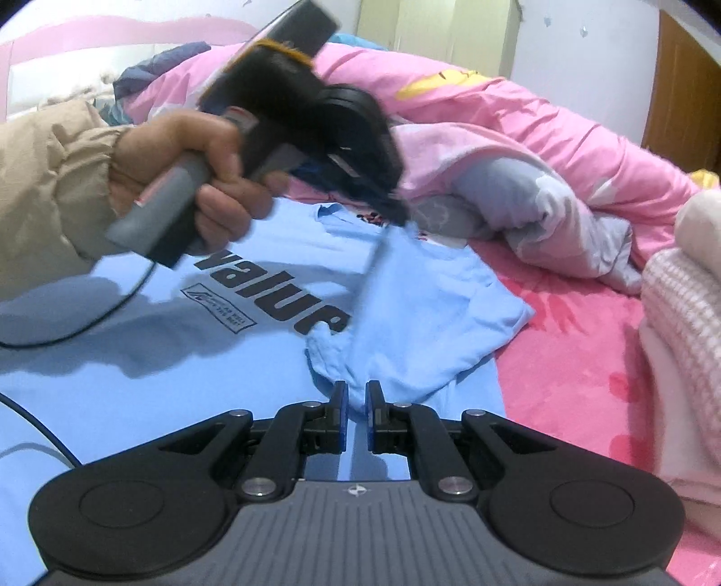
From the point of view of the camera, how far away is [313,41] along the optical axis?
15.7 cm

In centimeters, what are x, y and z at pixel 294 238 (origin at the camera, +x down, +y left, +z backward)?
(-7.9, 7.3, -38.3)

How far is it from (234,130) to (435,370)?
189mm

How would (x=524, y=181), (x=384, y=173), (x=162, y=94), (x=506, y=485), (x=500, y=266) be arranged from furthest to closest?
(x=162, y=94), (x=500, y=266), (x=524, y=181), (x=384, y=173), (x=506, y=485)

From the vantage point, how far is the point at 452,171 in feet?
1.312

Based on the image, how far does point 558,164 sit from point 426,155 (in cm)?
20.9

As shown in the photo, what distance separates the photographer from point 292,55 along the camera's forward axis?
145 millimetres

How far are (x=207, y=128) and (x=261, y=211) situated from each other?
0.199 ft

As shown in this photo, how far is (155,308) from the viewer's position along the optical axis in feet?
0.776

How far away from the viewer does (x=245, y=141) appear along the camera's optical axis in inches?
6.67

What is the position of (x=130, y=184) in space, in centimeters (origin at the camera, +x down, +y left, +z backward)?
(-6.8, 12.7, -14.9)

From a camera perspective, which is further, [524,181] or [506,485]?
[524,181]

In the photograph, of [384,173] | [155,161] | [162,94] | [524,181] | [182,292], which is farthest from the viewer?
[162,94]

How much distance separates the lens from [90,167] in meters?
0.131

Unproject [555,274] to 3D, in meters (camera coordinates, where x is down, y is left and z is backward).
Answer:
(-0.045, -0.275, -0.410)

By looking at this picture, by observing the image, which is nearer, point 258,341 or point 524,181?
point 258,341

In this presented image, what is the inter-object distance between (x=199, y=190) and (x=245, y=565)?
16.9cm

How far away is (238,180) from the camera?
166 mm

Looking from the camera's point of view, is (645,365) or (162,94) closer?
(645,365)

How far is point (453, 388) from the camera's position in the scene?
0.212 metres

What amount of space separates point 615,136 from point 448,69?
12.11 inches

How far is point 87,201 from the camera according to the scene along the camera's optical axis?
0.136m

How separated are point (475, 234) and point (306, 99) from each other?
36.4cm
